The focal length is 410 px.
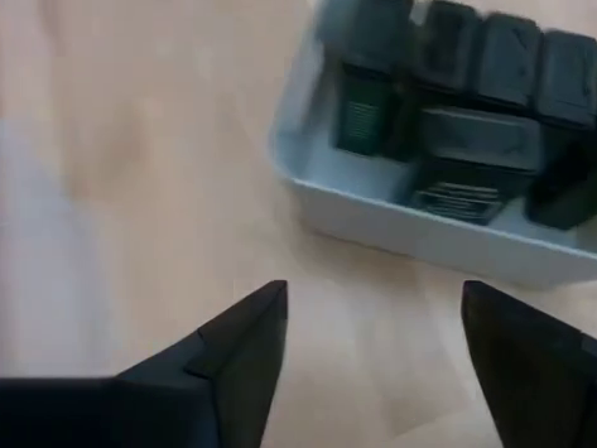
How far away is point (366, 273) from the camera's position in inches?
9.80

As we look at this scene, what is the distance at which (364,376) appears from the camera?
22.8cm

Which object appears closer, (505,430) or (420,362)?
(505,430)

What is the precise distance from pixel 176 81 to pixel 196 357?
28.5cm

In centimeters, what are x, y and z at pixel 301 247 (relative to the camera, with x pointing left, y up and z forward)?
(-0.2, -1.5, 25.8)

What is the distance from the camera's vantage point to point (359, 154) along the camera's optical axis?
275mm

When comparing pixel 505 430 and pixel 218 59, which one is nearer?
pixel 505 430

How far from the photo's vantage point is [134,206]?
27.5cm

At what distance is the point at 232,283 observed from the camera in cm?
25.3

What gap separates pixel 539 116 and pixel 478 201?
5.0 centimetres

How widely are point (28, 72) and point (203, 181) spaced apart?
165 millimetres

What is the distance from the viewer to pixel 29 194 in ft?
0.93

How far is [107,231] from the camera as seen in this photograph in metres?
0.27

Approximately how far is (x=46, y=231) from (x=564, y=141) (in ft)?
1.01

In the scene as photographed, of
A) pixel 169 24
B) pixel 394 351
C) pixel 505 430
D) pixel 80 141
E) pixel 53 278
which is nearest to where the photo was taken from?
pixel 505 430

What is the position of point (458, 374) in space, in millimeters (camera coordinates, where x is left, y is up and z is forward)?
(-91, -86, 224)

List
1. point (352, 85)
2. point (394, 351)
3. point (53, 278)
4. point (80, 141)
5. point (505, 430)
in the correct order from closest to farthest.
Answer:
point (505, 430), point (352, 85), point (394, 351), point (53, 278), point (80, 141)

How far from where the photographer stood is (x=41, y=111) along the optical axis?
0.31 metres

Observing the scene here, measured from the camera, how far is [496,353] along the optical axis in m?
0.08

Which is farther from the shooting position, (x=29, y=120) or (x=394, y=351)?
(x=29, y=120)

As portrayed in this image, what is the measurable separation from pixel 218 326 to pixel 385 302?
7.02 inches

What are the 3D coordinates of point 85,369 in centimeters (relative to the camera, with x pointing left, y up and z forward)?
(11.9, -8.2, 24.0)

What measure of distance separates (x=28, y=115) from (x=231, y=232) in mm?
175
